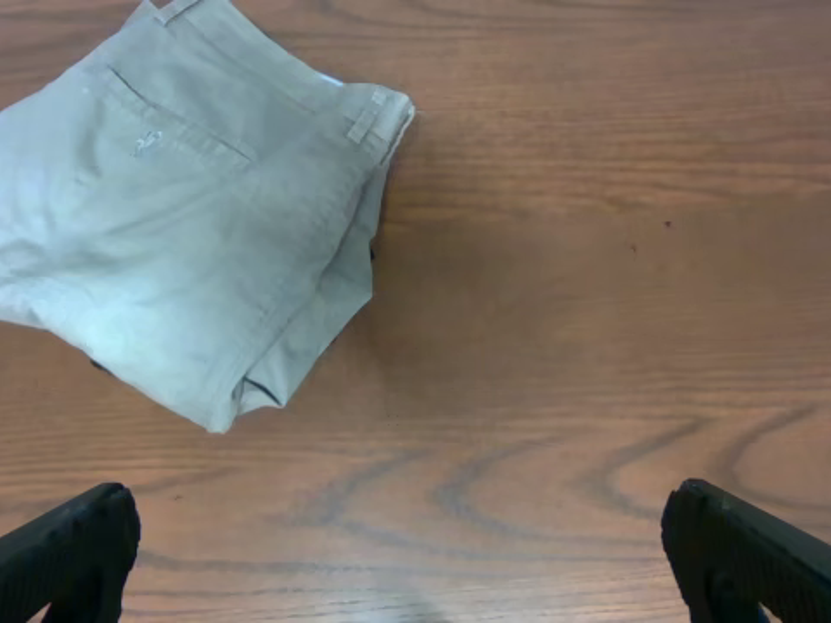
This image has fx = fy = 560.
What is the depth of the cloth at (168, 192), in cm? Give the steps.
True size: about 26.5 cm
Endpoints: (9, 109), (368, 297)
Size in the image = sqrt((368 - 9)^2 + (297 - 109)^2) = 405 px
Distance from the camera = focal length * true size / size in the image = 560 * 26.5 / 405 = 36.6 cm
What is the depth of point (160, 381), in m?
0.334
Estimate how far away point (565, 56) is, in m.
0.522
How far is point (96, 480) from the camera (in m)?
0.422
